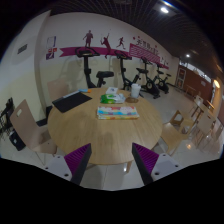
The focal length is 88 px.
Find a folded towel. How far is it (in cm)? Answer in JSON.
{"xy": [117, 112], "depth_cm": 60.7}
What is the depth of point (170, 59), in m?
4.804
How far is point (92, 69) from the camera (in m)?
2.127
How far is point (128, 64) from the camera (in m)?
2.770
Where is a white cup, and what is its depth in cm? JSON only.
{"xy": [135, 91], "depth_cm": 76.4}
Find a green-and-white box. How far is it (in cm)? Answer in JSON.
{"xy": [111, 97], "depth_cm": 74.5}
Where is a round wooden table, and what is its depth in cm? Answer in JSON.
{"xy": [100, 130], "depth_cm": 47.5}
